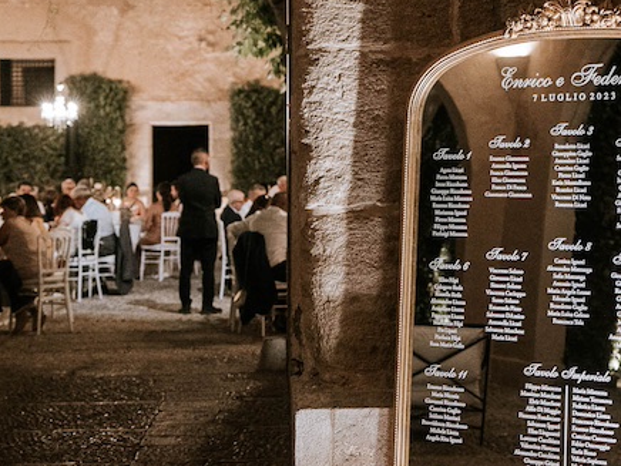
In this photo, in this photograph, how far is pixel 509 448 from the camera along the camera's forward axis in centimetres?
289

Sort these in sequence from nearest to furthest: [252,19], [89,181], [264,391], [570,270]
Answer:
[570,270], [264,391], [252,19], [89,181]

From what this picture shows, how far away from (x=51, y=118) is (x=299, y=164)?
14314mm

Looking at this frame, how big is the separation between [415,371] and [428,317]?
0.13m

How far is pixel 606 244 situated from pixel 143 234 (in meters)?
12.5

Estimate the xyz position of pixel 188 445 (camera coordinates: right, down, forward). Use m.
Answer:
(-0.53, 0.93, 5.47)

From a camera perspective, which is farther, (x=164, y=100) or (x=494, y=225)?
(x=164, y=100)

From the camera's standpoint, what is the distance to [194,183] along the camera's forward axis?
10459 mm

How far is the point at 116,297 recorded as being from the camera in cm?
1256

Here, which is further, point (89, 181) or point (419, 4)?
point (89, 181)

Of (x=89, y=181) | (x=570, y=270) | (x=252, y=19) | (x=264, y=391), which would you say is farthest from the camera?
(x=89, y=181)

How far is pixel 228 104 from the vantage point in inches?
701

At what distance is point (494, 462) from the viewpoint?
9.55 ft

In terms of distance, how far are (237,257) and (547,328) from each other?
6.50 meters

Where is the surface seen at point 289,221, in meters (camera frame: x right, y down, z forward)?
(-0.06, -0.03, 3.51)

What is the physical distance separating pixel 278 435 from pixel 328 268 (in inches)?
99.3

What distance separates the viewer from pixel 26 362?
7.92 metres

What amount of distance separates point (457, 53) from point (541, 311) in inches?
24.4

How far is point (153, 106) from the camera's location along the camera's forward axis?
58.5 ft

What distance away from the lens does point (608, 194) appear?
278 cm

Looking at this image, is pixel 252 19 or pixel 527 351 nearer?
pixel 527 351

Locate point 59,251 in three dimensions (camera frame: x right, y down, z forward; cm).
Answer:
(-210, 15, 1055)

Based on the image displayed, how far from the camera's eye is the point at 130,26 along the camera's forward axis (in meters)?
17.7
